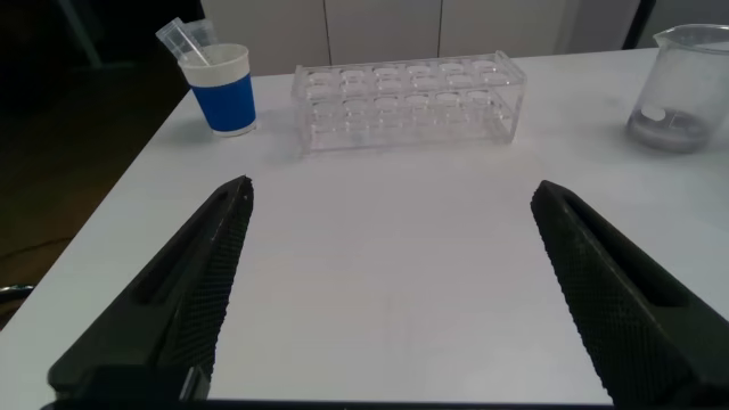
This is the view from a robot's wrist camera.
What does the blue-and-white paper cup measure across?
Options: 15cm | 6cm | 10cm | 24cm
6cm
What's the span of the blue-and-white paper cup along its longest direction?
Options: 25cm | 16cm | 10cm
10cm
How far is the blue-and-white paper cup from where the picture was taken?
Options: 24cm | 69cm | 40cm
40cm
